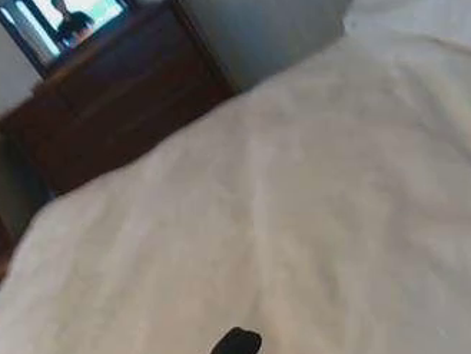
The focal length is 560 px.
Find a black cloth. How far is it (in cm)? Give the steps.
Position in the image: (79, 22)
Edge pixels: (56, 39), (86, 14)
Size in pixels = sqrt((86 - 56)^2 + (39 - 14)^2) = 39 px
Actual size: about 22.0 cm
Distance = focal length * actual size / size in pixels = 560 * 22.0 / 39 = 315.9 cm
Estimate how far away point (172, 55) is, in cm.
279.2
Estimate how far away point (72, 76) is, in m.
2.84
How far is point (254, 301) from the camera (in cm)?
62.5
